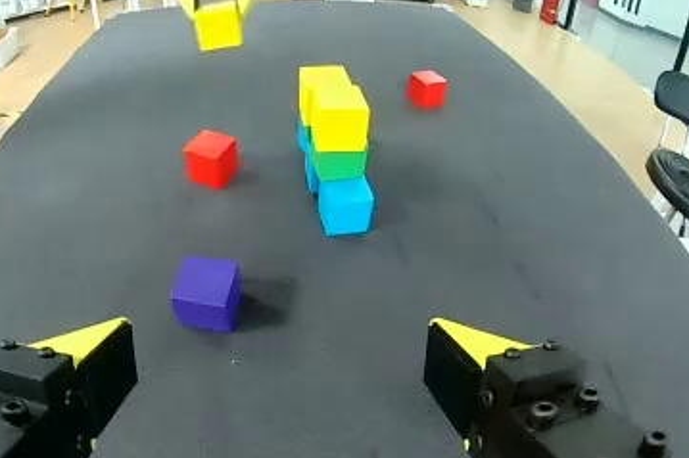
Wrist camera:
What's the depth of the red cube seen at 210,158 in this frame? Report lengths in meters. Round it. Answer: 0.29 m
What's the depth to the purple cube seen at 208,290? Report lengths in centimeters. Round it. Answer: 20 cm
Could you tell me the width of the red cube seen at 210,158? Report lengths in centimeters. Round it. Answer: 4 cm
